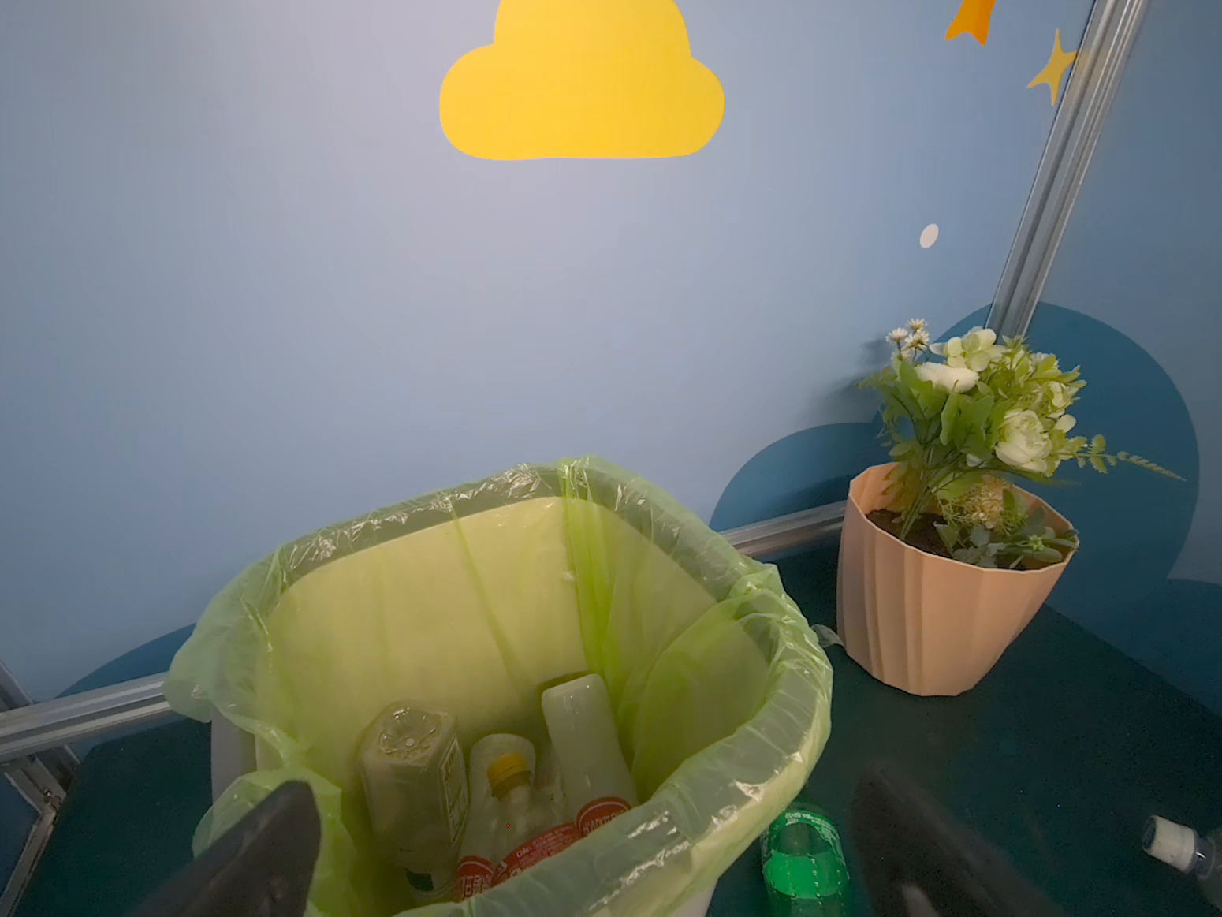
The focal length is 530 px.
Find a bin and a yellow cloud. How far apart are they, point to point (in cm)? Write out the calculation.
Bin: pixel (531, 576), depth ≈ 39.2 cm
Yellow cloud: pixel (589, 80), depth ≈ 41.2 cm
Offset across the image ≈ 36.0 cm
Depth offset = 41.2 − 39.2 = 2.0 cm
Total distance = √(offset across the image² + depth offset²) = √(36.0² + 2.0²) = 36.1 cm
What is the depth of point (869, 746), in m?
0.53
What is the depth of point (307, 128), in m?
0.37
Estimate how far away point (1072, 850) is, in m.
0.45
